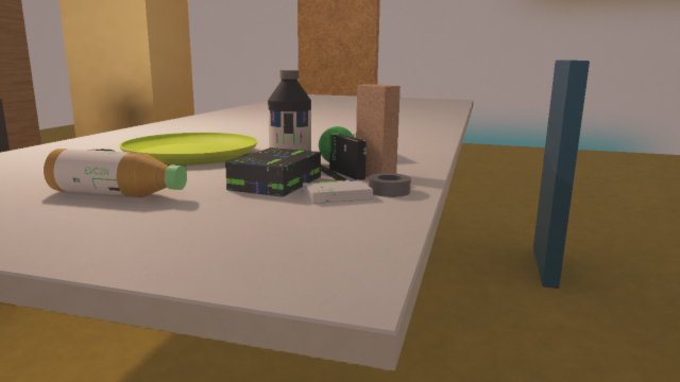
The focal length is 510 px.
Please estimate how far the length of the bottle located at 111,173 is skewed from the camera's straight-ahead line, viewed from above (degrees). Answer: 78
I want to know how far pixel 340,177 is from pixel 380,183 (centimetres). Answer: 9.4
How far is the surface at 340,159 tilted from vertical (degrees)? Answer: 0
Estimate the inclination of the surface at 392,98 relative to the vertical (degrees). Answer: 0
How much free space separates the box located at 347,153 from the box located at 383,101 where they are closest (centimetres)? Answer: 0.5
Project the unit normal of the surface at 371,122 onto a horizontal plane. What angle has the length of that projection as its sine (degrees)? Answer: 90
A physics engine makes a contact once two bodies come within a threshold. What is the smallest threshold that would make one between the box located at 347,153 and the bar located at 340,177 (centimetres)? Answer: 0.7
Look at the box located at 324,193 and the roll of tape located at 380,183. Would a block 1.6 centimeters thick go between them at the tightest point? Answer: no
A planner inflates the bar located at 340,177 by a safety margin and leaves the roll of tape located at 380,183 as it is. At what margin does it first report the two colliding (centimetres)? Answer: 4.5
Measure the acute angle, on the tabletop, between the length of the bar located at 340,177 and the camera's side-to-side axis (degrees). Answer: 68
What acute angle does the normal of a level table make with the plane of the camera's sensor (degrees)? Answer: 15
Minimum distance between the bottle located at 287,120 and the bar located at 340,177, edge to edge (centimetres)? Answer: 1.3
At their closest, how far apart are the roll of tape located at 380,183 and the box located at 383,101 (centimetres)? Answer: 3.6
